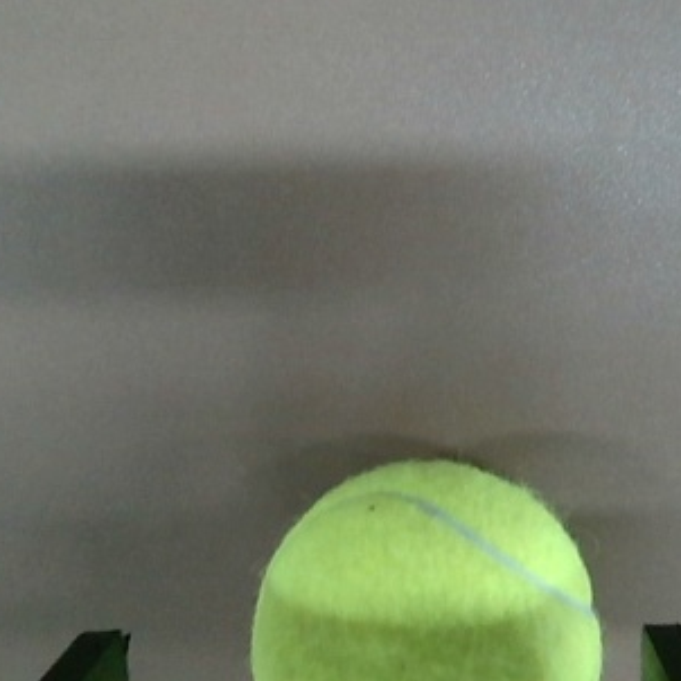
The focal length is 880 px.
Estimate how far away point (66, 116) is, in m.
0.187
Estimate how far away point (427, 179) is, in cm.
18.7
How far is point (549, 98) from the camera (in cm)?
18.4
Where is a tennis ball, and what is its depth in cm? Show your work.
Location: (429, 643)
Edges: (253, 644), (600, 644)
Size in the image = 600 - 253 = 347 px
Real size ≈ 6.5 cm
Depth = focal length * real size / size in the image = 880 * 6.5 / 347 = 16.5 cm
